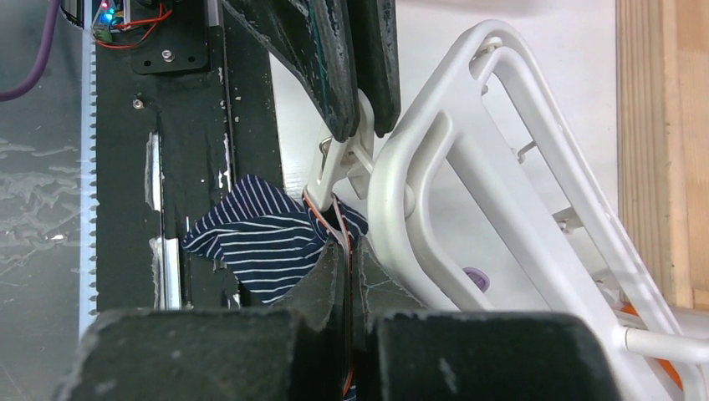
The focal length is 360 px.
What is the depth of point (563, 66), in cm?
37.2
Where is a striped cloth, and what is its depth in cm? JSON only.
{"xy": [259, 233], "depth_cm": 29.4}
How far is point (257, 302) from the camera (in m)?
0.301
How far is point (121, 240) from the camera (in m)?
0.301
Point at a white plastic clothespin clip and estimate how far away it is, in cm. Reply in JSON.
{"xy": [343, 160], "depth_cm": 12.5}
